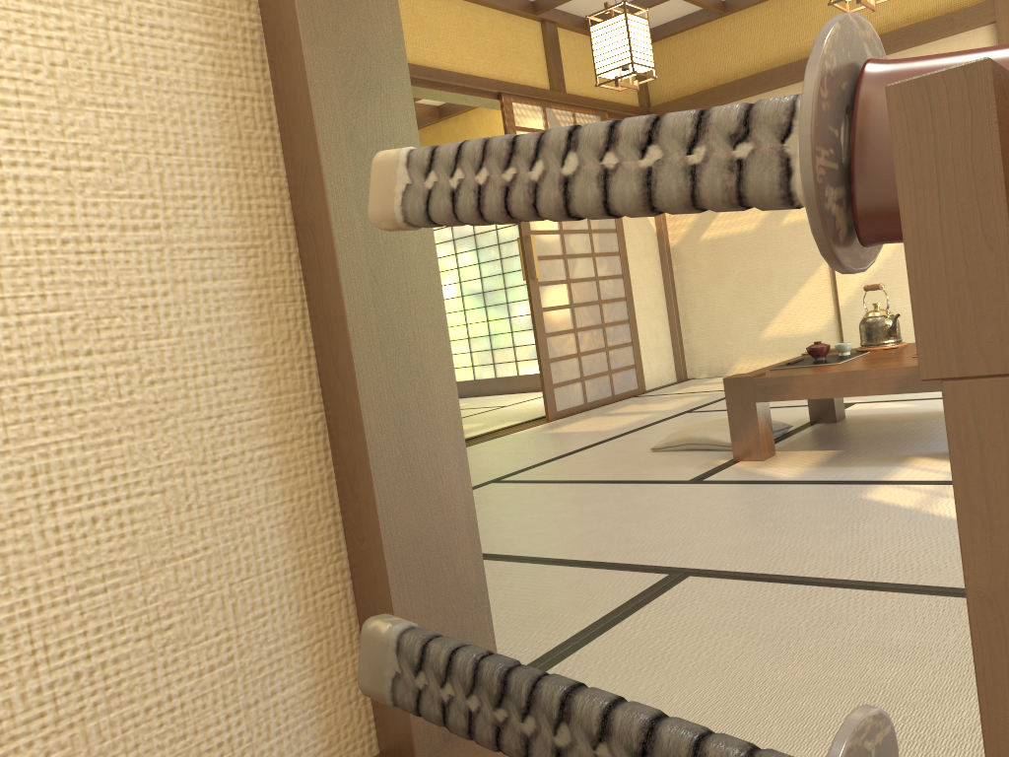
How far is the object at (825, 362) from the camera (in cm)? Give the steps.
Edge pixels: (769, 369), (869, 352)
Actual size ≈ 44.1 cm
Size in the image = √((869 - 769)² + (369 - 352)²) = 101 px
Focal length ≈ 870 px
Distance from the camera = focal length × actual size / size in the image = 870 × 44.1 / 101 = 379.9 cm
